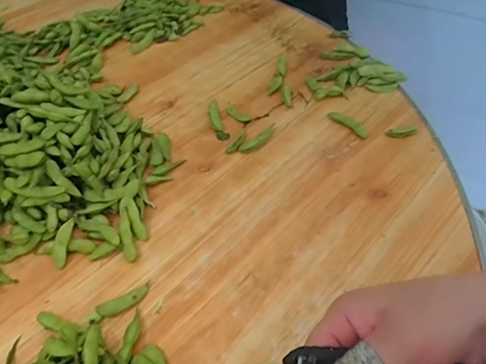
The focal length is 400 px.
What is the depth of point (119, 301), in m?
0.320
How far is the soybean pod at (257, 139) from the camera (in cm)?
45.2
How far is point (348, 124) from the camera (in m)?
0.451
